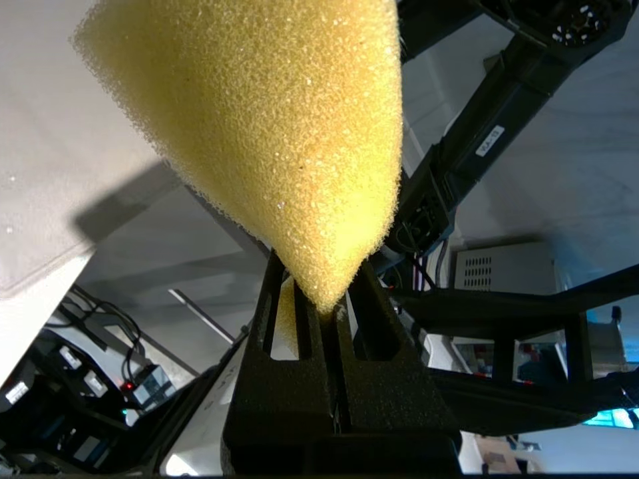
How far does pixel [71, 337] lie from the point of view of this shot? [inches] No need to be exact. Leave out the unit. 38
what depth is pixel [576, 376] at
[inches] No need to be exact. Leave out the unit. 10
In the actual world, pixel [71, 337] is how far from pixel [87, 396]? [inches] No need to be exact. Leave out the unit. 7
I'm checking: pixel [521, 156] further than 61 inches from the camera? nope
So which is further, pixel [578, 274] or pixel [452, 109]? pixel [578, 274]
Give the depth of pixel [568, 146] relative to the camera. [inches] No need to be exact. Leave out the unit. 44
